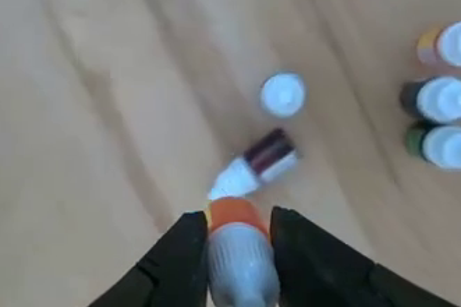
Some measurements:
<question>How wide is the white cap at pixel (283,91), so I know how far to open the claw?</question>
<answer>Approximately 1.7cm.</answer>
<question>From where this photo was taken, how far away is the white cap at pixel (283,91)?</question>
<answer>Approximately 18.2cm.</answer>
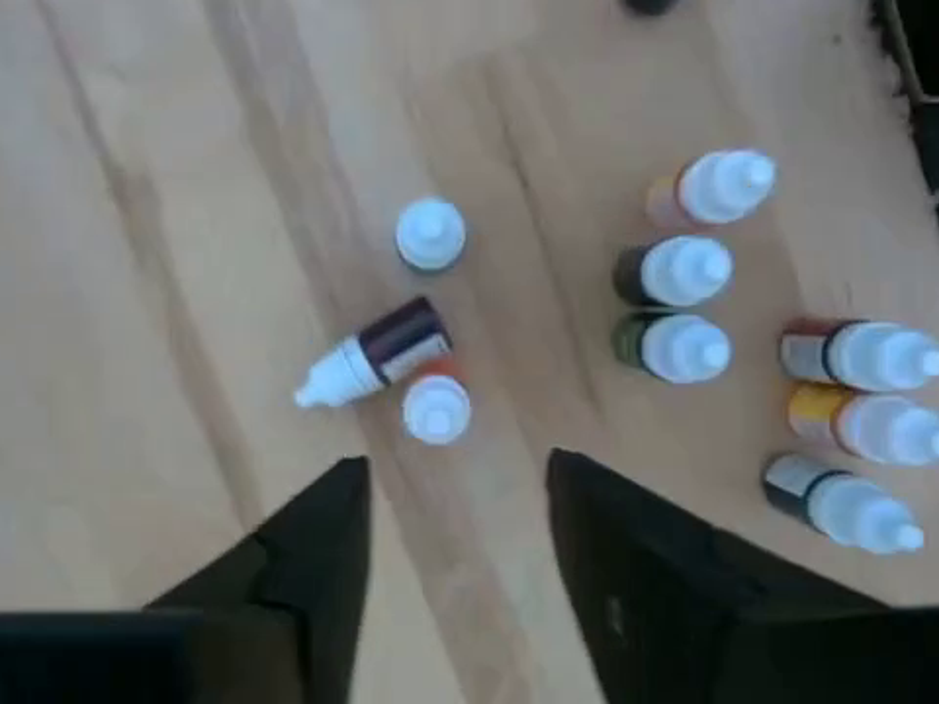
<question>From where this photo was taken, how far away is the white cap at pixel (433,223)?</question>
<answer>Approximately 15.3cm.</answer>
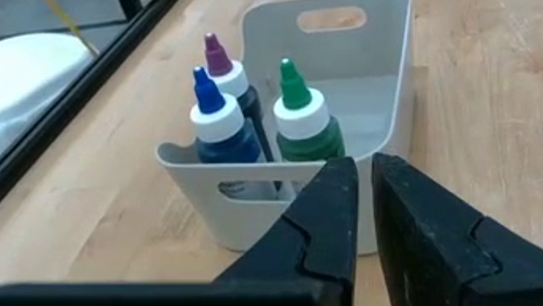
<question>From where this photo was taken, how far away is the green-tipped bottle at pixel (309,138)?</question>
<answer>Approximately 26.5cm.</answer>
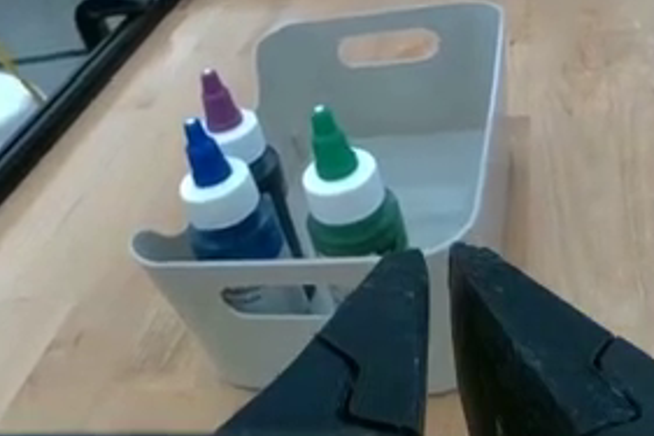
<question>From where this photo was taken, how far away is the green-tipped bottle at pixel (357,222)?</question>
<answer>Approximately 26.4cm.</answer>
